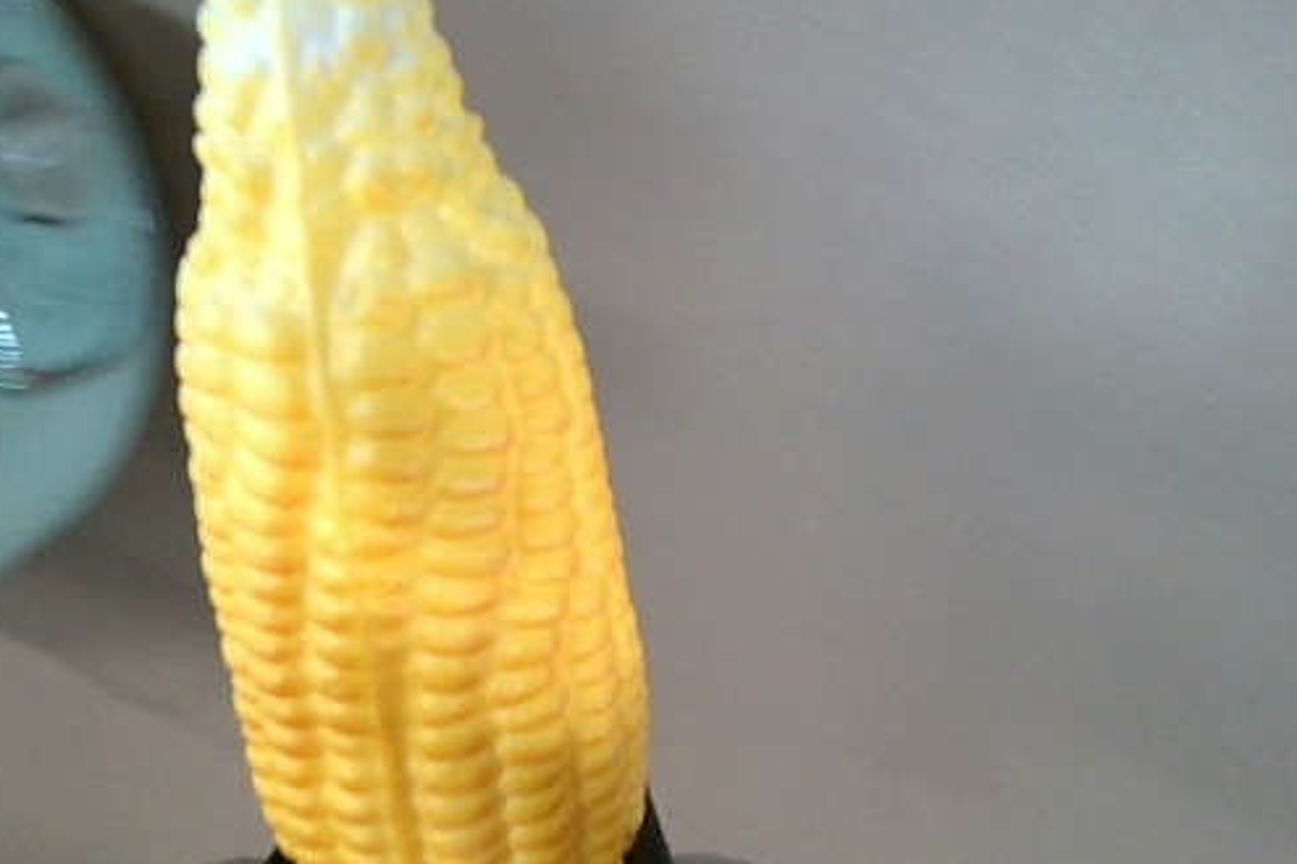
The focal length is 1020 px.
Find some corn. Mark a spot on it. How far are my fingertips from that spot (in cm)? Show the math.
Where the fingertips would meet: at (488, 804), depth ≈ 16.4 cm
Corn: at (400, 471), depth ≈ 9.2 cm
Ahead = object depth - fingertip depth = 9.2 - 16.4 = -7.2 cm
Right of the fingertips ≈ -0.3 cm
Down from the fingertips ≈ -5.6 cm
Distance = sqrt(ahead^2 + right^2 + down^2) = sqrt((-7.2)^2 + (-0.3)^2 + (-5.6)^2) = 9.1 cm
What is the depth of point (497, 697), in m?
0.103
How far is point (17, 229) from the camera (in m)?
0.257
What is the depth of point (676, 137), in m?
0.310
